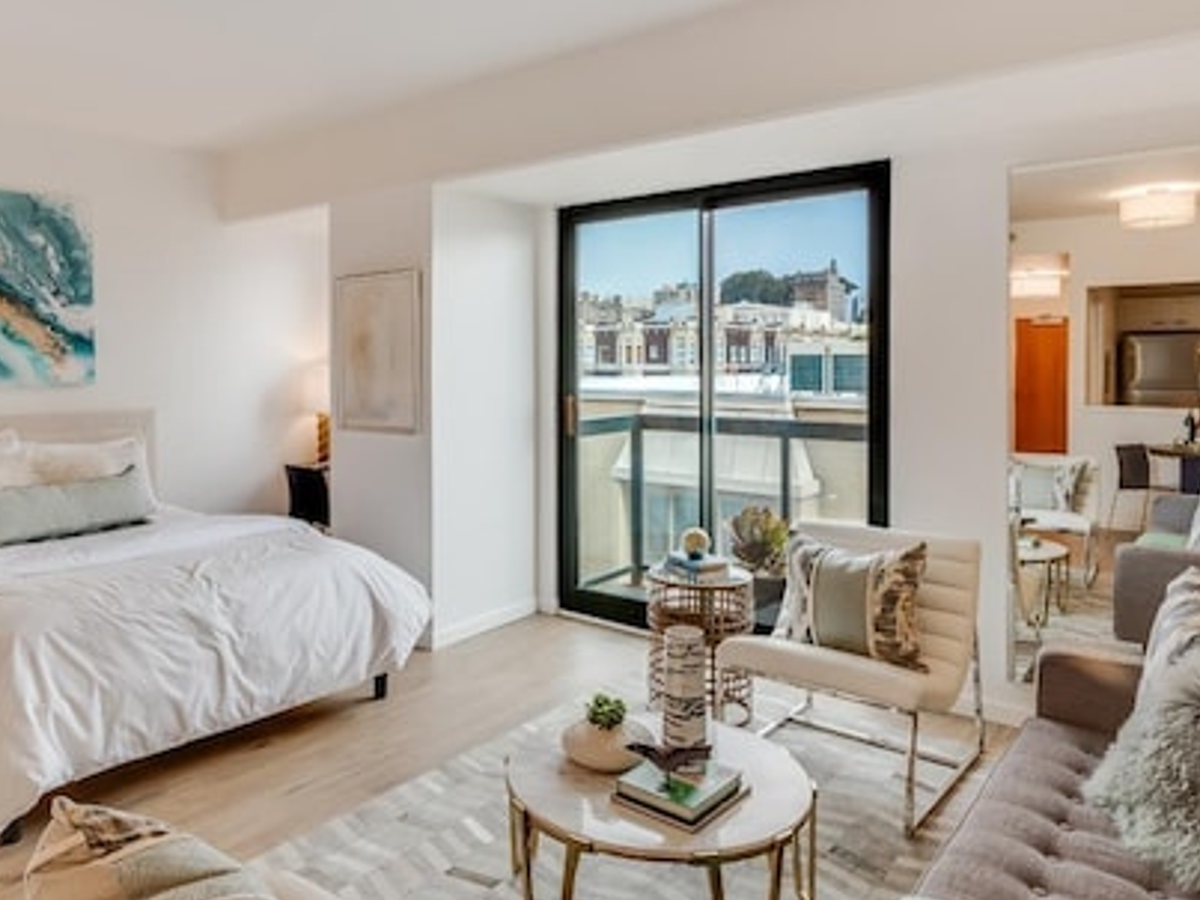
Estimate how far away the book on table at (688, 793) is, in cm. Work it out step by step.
Opposite edges: (614, 786), (746, 788)
Physical span ≈ 29.5 cm
Apparent span = √((746 − 614)² + (788 − 786)²) = 132 px
Focal length ≈ 920 px
Distance = focal length × physical span / apparent span = 920 × 29.5 / 132 = 205.6 cm
